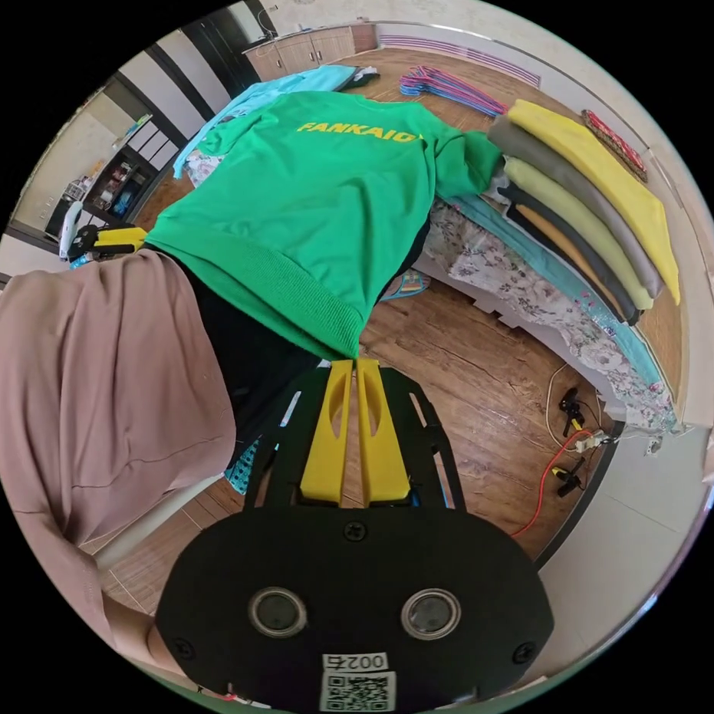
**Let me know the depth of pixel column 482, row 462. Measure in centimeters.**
81.9 cm.

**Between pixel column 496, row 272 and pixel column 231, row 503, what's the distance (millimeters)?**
1550 mm or so.

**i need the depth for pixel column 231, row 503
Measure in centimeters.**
Estimated at 88.6 cm.

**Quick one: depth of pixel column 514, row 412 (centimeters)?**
I'd estimate 81.4 cm.

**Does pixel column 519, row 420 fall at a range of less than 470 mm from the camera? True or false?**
false

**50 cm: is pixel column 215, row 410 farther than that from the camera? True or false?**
false

